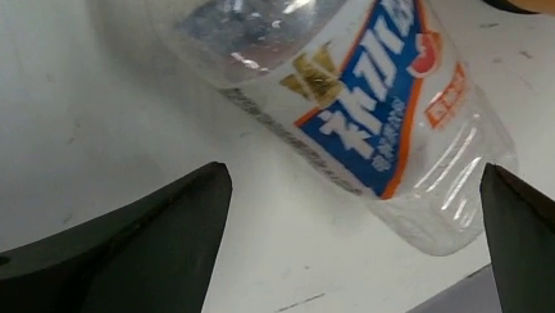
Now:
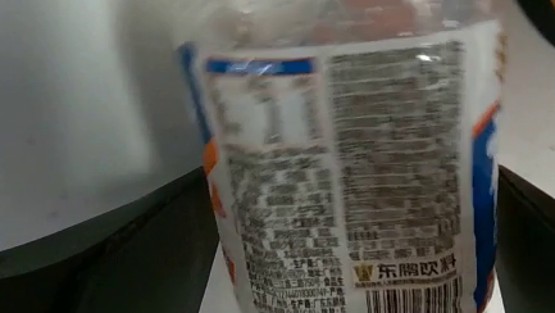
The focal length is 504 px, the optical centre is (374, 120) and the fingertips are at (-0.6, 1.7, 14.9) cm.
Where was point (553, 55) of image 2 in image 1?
[471, 0]
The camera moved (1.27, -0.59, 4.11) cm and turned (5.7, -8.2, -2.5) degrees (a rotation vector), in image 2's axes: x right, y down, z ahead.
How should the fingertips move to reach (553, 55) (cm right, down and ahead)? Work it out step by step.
Same point in image 1: (471, 0)
Lens distortion: small
Without the rotation = (471, 0) rotated by (-5.7, 8.2, 2.5) degrees = (550, 54)
Parallax in x = 550 − 553 = -3 px, too small to triangulate
Estimated depth ≈ 20.1 cm
Right of the camera = (x − centre x) × depth ÷ focal length = (553 − 374) × 20.1 ÷ 504 = 7.1 cm
Down from the camera = (y − centre y) × depth ÷ focal length = (55 − 120) × 20.1 ÷ 504 = -2.6 cm
From the fingertips = (right, down, depth) − fingertips = (7.1, -2.6, 20.1) − (-0.6, 1.7, 14.9) = (7.7, -4.3, 5.2) cm
If I closed now, would that point be between the fingertips? no
